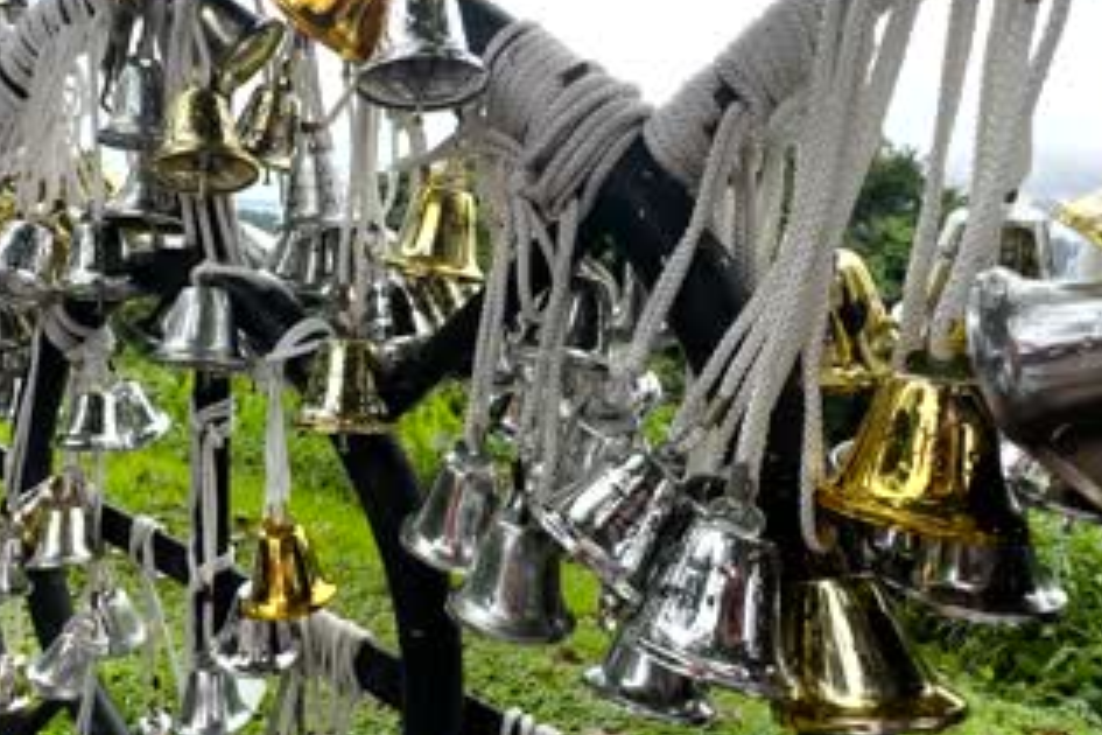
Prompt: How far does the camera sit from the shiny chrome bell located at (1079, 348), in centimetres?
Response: Close to 33.5 centimetres.

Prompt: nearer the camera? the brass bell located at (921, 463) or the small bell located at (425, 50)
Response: Going with the brass bell.

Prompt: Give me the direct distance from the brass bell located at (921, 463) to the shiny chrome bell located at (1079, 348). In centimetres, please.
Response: My estimate is 8.1 centimetres.

